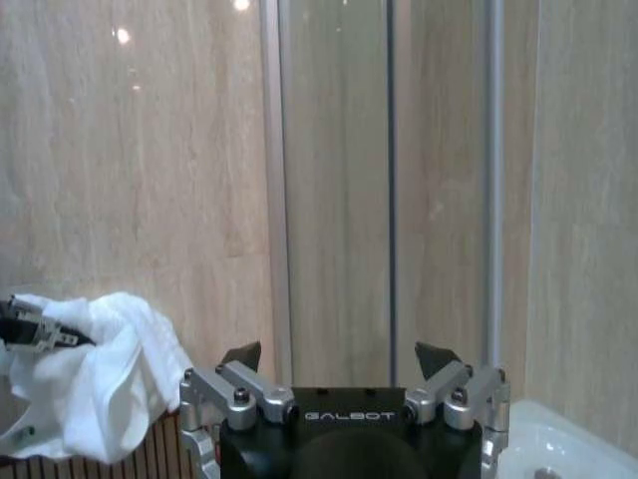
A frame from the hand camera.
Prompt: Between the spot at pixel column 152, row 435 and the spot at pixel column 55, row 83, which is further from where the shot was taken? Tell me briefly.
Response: The spot at pixel column 152, row 435, it's more distant.

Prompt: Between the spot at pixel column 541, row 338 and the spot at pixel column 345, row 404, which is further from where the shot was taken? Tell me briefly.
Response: The spot at pixel column 541, row 338, it's more distant.

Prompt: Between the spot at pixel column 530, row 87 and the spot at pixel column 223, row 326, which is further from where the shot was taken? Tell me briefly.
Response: The spot at pixel column 530, row 87, it's more distant.

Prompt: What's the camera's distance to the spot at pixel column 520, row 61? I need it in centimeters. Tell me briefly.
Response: It's 98.4 cm away.

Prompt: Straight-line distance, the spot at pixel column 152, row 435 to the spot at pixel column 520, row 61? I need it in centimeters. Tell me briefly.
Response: Just about 122.1 cm.

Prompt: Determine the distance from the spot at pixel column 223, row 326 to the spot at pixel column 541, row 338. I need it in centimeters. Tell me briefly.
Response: Around 96.2 cm, point to point.

